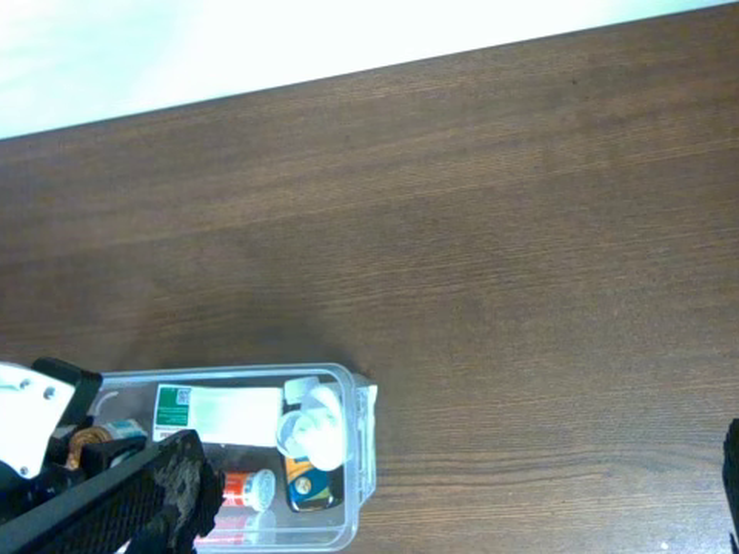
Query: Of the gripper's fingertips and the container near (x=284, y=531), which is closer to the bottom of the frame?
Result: The container near (x=284, y=531)
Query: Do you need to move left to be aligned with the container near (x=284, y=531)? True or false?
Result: True
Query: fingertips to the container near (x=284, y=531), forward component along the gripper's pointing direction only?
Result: Approximately 243 millimetres
